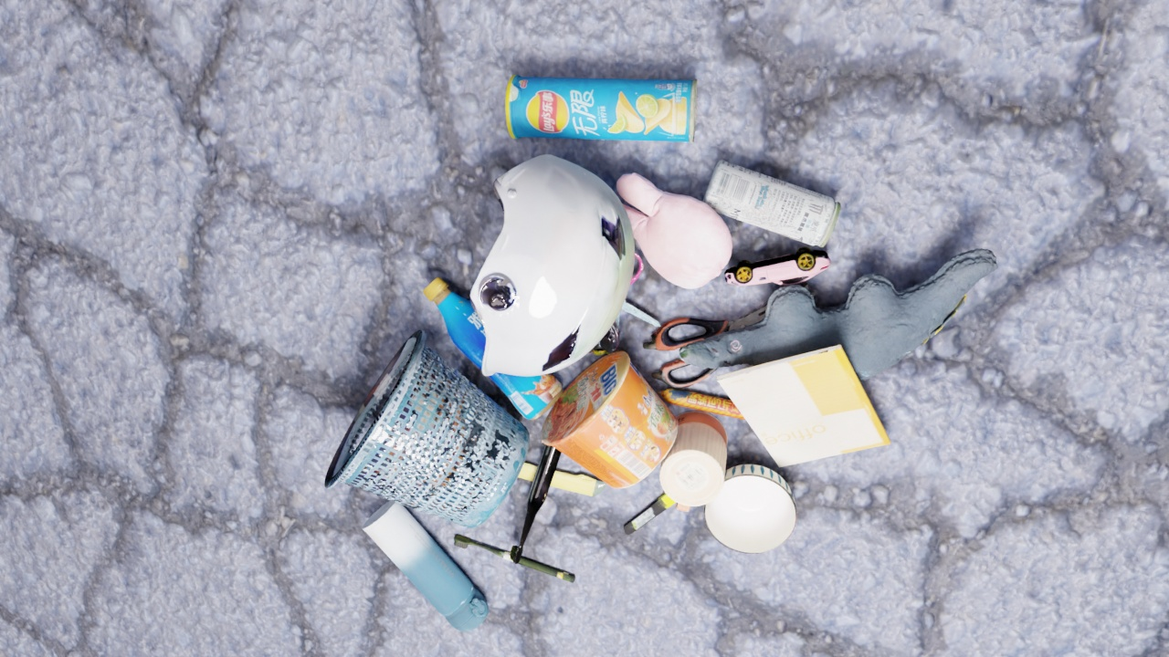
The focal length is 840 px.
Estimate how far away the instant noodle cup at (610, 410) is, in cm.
104.3
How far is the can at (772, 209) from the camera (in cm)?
95.5
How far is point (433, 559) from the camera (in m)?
1.178
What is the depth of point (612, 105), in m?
0.910
